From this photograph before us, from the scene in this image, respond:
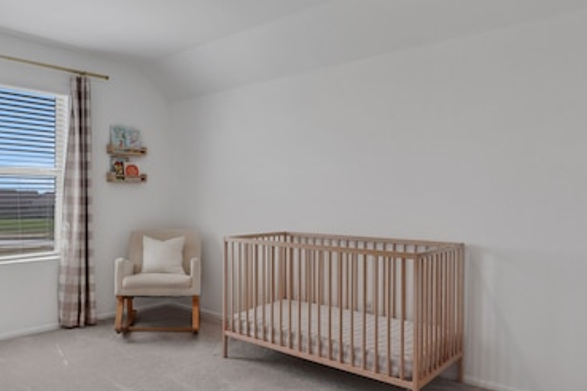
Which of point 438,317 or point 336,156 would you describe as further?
point 336,156

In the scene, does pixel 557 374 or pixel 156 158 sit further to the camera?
pixel 156 158

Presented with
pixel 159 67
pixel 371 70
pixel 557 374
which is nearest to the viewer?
pixel 557 374

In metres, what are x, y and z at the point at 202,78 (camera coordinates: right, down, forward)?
(-0.80, -1.01, 4.04)

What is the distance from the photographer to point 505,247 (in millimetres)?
2832

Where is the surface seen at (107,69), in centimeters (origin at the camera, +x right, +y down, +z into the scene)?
(-163, -111, 395)

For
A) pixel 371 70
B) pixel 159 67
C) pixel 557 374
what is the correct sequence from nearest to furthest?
1. pixel 557 374
2. pixel 371 70
3. pixel 159 67

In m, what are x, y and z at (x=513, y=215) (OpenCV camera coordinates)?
(1.17, 0.11, 2.81)

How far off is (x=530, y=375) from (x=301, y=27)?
2.46m

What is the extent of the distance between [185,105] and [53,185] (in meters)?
1.44

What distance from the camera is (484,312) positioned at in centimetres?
289

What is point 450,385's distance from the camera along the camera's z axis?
2.88 meters

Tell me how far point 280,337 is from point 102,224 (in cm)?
196

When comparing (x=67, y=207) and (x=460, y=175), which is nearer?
(x=460, y=175)

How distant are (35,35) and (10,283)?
1.88 m

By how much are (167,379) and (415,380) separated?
138cm

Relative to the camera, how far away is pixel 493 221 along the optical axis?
113 inches

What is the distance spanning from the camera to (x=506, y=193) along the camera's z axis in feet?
9.28

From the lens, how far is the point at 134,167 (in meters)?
4.15

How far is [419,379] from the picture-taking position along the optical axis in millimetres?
2433

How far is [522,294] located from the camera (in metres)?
2.78

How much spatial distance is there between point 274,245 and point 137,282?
1210 millimetres

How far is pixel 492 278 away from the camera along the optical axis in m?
2.86
